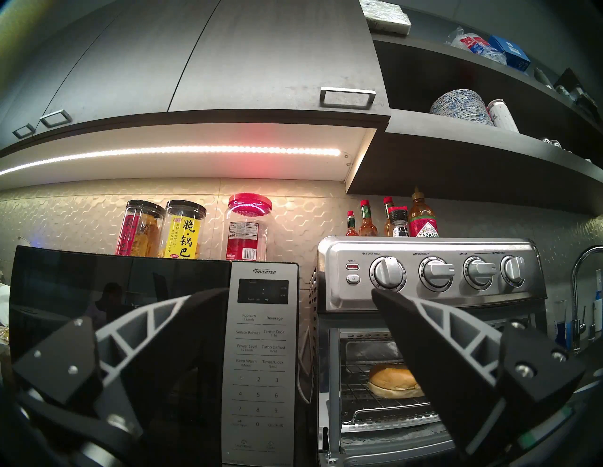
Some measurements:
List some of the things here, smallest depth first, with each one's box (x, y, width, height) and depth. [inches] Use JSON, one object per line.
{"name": "black microwave", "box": [9, 246, 303, 220], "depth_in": 9.8}
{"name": "bread bun", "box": [368, 364, 56, 35], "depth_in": 11.6}
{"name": "silver toaster oven", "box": [310, 237, 236, 230], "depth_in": 11.7}
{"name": "plastic jar black lid", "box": [166, 200, 40, 18], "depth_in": 20.3}
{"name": "plastic jar black lid", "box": [126, 199, 40, 18], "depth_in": 20.8}
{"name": "hot sauce bottle", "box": [408, 187, 31, 51], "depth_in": 21.3}
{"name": "hot sauce bottle", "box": [346, 210, 13, 26], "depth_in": 22.7}
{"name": "hot sauce bottle", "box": [359, 200, 19, 37], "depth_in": 22.8}
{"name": "hot sauce bottle", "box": [383, 196, 11, 41], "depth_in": 22.9}
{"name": "white package", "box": [359, 0, 52, 35], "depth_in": 23.2}
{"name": "blue white woven basket", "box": [429, 89, 65, 37], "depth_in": 23.2}
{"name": "clear jar red lid", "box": [228, 193, 44, 24], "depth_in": 23.2}
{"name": "white can", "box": [487, 99, 32, 34], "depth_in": 23.3}
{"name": "plastic bag", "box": [445, 26, 62, 39], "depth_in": 27.8}

